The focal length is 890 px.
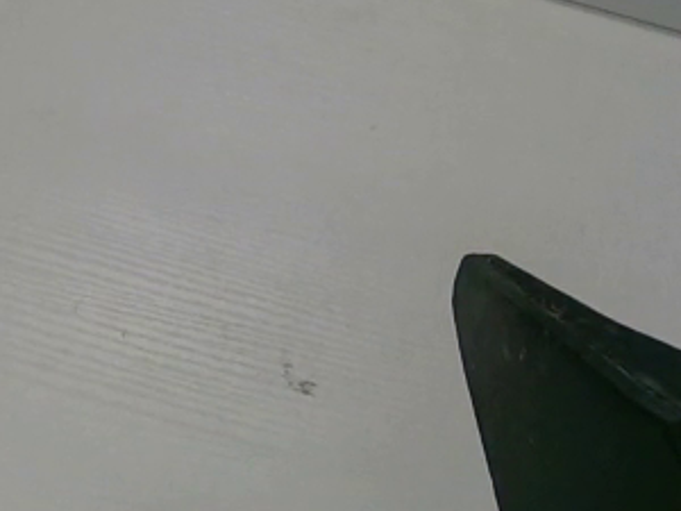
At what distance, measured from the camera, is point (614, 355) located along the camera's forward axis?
10.0 cm

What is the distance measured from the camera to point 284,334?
0.408 metres

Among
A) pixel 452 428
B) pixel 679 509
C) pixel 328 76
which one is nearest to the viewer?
pixel 679 509

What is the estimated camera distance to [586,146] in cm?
45.9

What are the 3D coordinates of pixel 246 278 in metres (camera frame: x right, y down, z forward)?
(-0.044, 0.010, 0.410)

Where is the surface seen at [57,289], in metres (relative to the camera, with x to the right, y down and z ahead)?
(-0.127, 0.016, 0.392)

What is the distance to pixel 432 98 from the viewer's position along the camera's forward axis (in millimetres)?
449

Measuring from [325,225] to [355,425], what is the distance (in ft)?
0.300

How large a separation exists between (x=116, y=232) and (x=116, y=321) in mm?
41

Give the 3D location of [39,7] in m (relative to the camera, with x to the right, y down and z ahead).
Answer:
(-0.150, -0.123, 0.421)

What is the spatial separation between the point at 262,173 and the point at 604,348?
13.02 inches

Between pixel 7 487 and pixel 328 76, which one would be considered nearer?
pixel 7 487

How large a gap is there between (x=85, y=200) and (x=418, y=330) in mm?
165

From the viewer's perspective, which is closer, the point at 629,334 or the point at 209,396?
the point at 629,334

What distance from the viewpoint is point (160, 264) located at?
1.324ft

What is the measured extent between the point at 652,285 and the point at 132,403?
0.251 metres

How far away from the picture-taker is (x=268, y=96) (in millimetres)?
433

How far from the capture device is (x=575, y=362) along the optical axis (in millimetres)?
104

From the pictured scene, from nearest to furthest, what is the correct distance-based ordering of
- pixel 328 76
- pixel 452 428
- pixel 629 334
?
pixel 629 334 → pixel 452 428 → pixel 328 76

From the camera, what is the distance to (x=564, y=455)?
0.357 ft

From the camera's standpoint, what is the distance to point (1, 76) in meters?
0.409

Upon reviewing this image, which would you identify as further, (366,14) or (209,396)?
(366,14)

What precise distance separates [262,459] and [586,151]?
0.220m
